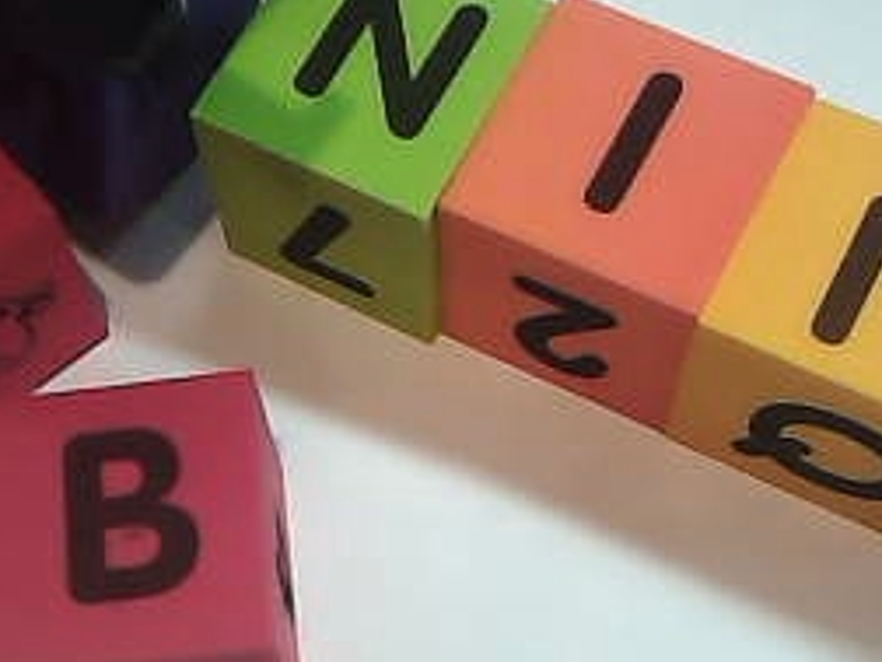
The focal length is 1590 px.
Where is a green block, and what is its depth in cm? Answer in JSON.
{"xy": [341, 117], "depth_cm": 29.0}
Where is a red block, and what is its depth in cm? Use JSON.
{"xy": [131, 607], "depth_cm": 26.1}
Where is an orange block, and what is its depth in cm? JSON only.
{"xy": [603, 194], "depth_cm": 28.0}
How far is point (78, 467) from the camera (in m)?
0.27
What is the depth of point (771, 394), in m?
0.28
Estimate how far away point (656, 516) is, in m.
0.31
